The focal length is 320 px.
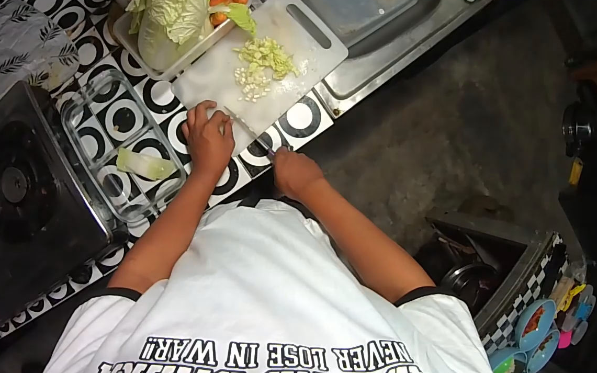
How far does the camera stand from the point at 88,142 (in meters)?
0.554

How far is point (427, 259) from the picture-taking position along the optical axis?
1.441 meters

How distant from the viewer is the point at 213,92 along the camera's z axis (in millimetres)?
596

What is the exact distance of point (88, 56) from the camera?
544 mm

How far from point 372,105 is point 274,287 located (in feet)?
4.395

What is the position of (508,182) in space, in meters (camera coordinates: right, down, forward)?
(1.312, 0.016, 1.691)

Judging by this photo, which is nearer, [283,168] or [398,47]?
[283,168]

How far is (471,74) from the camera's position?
1.596m

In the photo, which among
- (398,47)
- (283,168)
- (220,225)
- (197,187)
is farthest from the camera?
(398,47)

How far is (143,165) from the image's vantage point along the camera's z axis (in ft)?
1.914

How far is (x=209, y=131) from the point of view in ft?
1.736

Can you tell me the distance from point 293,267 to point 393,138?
4.198ft

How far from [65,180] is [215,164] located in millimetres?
278

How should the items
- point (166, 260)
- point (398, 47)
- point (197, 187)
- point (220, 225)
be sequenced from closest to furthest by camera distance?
point (166, 260) → point (220, 225) → point (197, 187) → point (398, 47)

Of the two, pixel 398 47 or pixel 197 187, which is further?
pixel 398 47

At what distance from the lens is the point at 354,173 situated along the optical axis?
151.8cm

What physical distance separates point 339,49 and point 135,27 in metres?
0.401

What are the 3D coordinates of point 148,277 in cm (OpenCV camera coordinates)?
(-18.1, 11.8, 36.0)

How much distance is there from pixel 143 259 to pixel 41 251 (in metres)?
0.339

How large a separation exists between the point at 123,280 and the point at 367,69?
589 mm

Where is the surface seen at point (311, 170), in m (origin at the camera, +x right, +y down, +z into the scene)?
(0.023, -0.026, 0.550)

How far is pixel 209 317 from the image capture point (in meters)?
0.256

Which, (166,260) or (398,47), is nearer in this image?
(166,260)
